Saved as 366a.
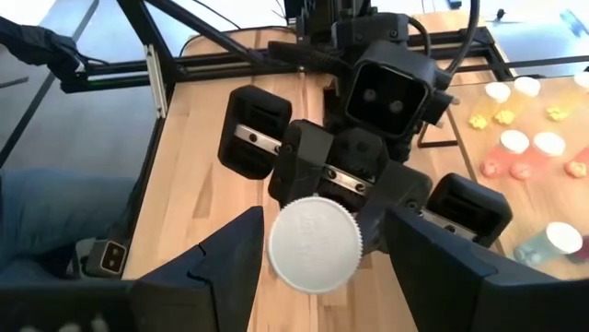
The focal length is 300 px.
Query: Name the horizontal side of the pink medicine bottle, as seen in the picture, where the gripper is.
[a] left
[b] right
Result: [a]
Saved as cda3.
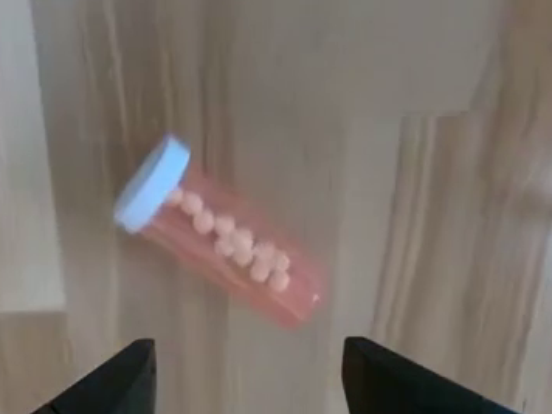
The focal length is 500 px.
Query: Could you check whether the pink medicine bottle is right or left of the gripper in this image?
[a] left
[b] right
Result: [a]
